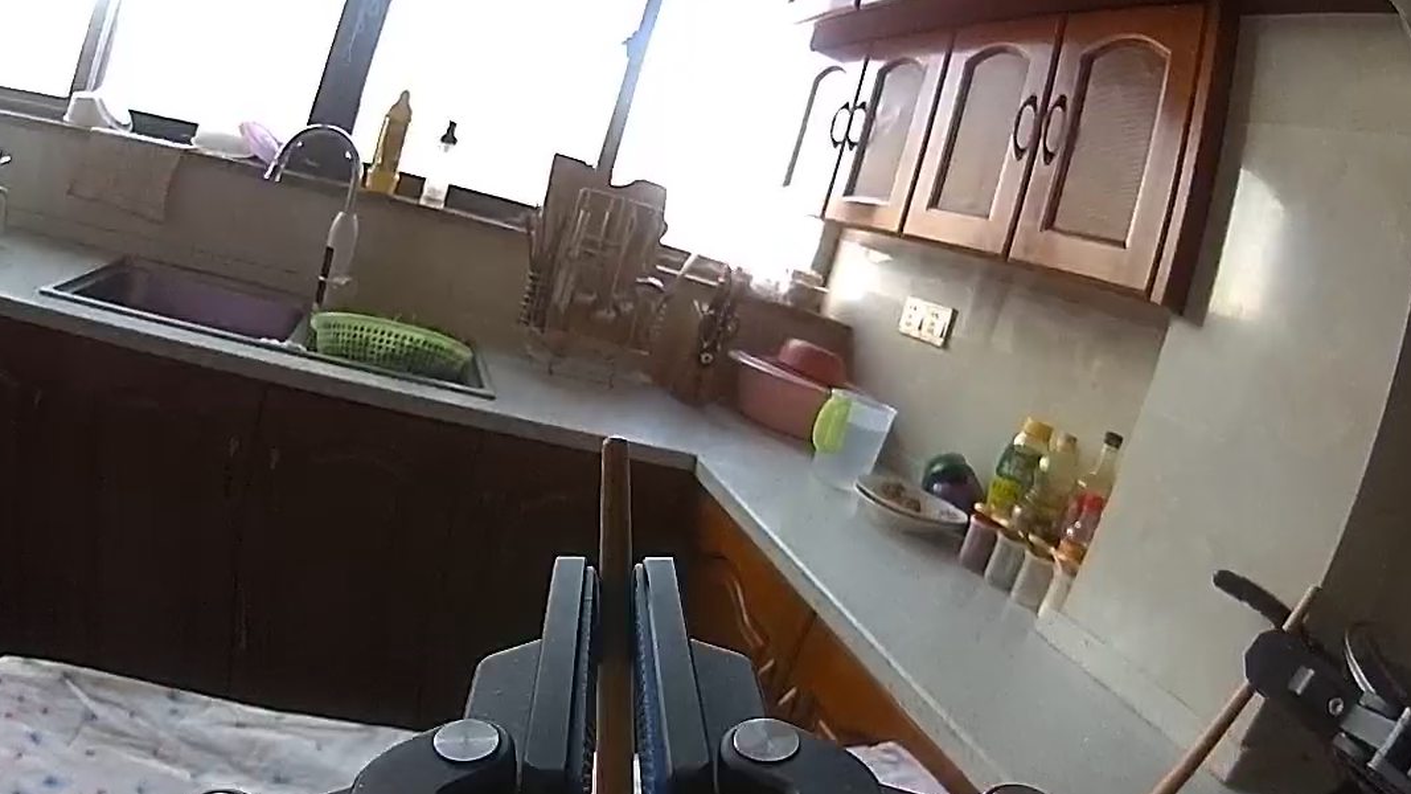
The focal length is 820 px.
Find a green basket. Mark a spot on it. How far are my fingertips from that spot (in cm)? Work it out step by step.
Where the fingertips would meet: pixel (615, 587), depth ≈ 13.1 cm
Green basket: pixel (386, 344), depth ≈ 130.5 cm
Forward = object depth - fingertip depth = 130.5 - 13.1 = 117.4 cm
Right of the fingertips ≈ -37.9 cm
Down from the fingertips ≈ -8.4 cm
Straight-line distance = √(forward² + right² + down²) = √(117.4² + (-37.9)² + (-8.4)²) = 123.7 cm
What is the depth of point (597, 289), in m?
1.620
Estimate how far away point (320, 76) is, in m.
1.735
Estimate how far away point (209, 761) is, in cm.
44.3
